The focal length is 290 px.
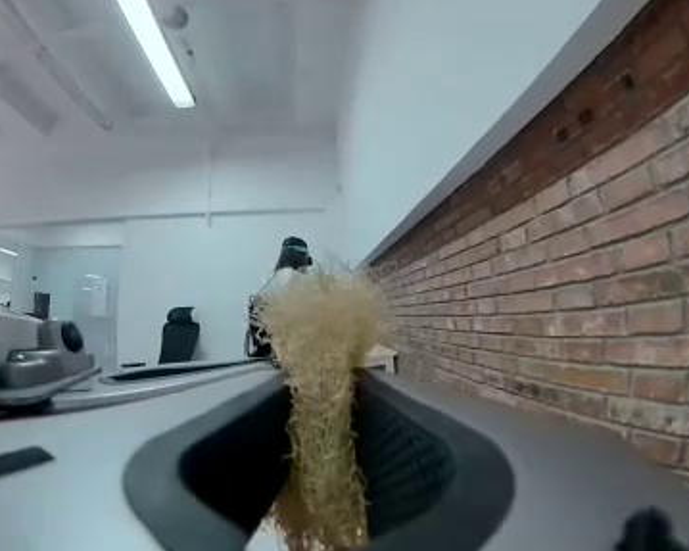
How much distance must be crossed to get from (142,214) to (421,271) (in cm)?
291.1

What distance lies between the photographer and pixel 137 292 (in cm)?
260.0

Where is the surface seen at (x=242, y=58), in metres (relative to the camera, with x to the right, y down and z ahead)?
(-0.902, -1.921, 2.040)

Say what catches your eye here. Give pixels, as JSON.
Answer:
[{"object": "scrubber", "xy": [319, 313]}]

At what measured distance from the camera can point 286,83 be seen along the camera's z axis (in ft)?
7.943

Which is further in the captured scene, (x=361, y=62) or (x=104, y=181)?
(x=104, y=181)

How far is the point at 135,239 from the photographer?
2658 millimetres

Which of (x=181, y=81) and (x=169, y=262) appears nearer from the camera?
(x=181, y=81)

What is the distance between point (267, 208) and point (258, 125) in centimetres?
105.2

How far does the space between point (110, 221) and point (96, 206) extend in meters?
0.260

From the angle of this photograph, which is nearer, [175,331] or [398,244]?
[398,244]

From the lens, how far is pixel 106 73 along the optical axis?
1951mm

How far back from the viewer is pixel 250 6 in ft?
5.051

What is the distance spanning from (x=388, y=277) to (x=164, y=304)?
7.272 feet

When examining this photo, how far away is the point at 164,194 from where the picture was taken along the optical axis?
2.737 m

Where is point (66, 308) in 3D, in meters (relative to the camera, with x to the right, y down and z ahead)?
(-3.318, 0.531, 2.654)

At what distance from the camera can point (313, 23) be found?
1.698 metres

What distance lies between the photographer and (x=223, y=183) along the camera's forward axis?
2856mm
